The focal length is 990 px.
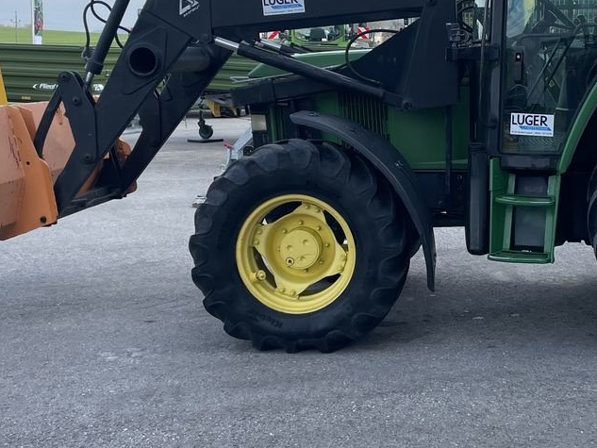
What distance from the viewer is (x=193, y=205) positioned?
1027cm

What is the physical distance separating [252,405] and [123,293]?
2.49 m

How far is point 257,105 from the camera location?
5.99 meters

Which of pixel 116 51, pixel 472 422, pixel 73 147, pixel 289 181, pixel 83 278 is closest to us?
pixel 472 422

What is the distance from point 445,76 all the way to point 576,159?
853mm

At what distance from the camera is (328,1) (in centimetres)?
551

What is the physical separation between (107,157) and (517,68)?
282 cm

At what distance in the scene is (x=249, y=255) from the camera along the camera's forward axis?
5350mm

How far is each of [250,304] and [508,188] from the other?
151 centimetres

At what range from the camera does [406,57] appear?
5475mm

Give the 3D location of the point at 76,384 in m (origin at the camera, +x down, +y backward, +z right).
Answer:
(0.76, -4.99, -1.05)

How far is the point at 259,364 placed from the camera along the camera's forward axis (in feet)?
16.9

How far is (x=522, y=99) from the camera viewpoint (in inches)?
204

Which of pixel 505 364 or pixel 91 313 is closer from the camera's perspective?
pixel 505 364

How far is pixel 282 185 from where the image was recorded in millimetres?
5205

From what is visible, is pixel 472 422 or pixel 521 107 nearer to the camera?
pixel 472 422

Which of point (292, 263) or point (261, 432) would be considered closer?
point (261, 432)

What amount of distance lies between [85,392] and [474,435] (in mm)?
1880

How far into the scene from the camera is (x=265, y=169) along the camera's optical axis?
5.18m

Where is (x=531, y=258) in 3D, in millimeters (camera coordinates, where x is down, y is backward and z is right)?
(184, -5098, 1208)

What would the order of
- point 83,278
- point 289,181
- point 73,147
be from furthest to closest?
point 83,278 > point 73,147 > point 289,181

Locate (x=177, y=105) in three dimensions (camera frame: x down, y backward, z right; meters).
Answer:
(-0.75, -6.33, -0.76)

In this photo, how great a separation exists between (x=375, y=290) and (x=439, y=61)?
1.31m
